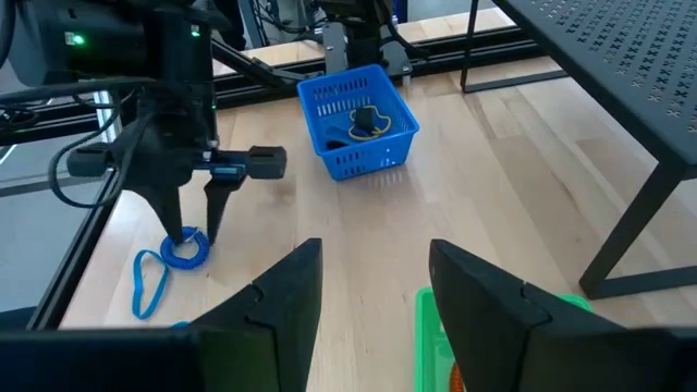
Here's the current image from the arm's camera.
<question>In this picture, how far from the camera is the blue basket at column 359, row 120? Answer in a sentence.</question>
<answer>The blue basket at column 359, row 120 is at a depth of 45.0 cm.</answer>
